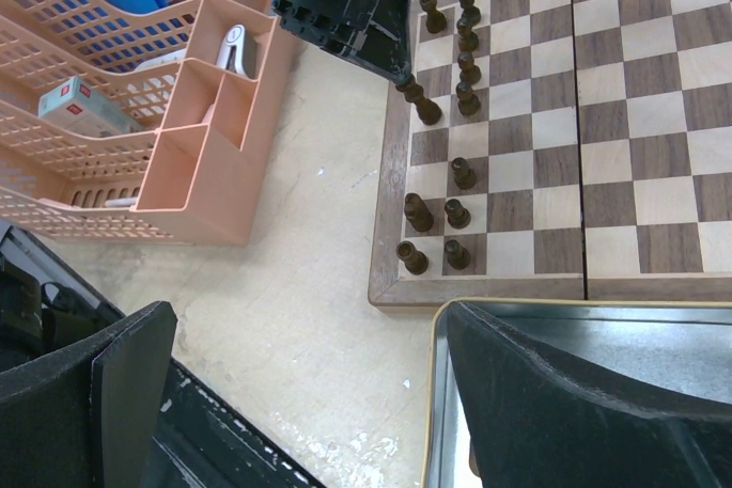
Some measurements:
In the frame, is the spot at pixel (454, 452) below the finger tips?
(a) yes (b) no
(a) yes
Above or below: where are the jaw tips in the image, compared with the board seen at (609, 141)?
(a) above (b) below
(b) below
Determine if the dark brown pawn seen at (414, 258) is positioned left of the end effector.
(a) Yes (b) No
(b) No
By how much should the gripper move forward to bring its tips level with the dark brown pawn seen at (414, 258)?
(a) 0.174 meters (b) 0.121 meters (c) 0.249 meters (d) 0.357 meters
(b) 0.121 meters
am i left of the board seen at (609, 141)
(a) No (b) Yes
(b) Yes
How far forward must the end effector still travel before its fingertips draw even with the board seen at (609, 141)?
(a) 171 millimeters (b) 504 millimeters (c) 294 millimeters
(a) 171 millimeters
